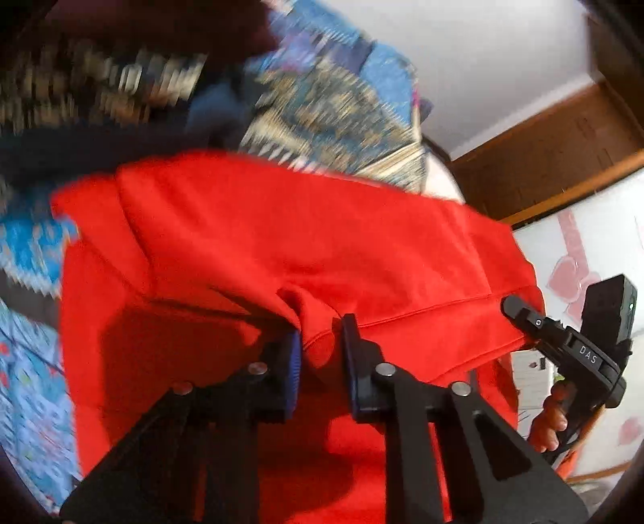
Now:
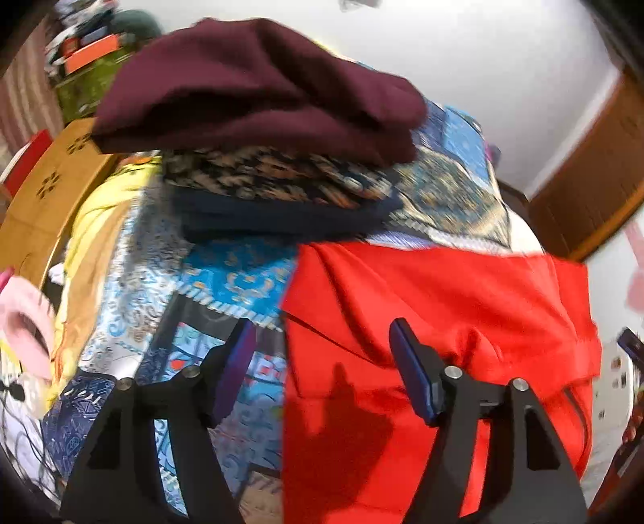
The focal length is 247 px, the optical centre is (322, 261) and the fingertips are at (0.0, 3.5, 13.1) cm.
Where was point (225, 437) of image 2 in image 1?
[47, 440]
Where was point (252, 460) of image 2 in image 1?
[71, 472]
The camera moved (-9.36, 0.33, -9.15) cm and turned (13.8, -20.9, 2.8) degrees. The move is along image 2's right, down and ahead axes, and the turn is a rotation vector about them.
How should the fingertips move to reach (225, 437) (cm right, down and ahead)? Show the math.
In image 1: (47, 440)
Lens distortion: too large to triangulate
Depth ≈ 17.9 cm
Right of the camera ≈ -9.3 cm
Down from the camera ≈ 16.7 cm
From the fingertips = (right, down, depth) − fingertips = (-9.3, 16.7, 17.9) − (0.0, 3.5, 13.1) = (-9.3, 13.2, 4.8) cm
Between the fingers? no
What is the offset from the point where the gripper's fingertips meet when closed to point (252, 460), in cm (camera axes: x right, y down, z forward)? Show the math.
In image 1: (71, 472)
Lens distortion: too large to triangulate
Depth ≈ 16.6 cm
Right of the camera ≈ -6.4 cm
Down from the camera ≈ 18.3 cm
From the fingertips = (right, down, depth) − fingertips = (-6.4, 18.3, 16.6) − (0.0, 3.5, 13.1) = (-6.4, 14.8, 3.5) cm
Between the fingers? no
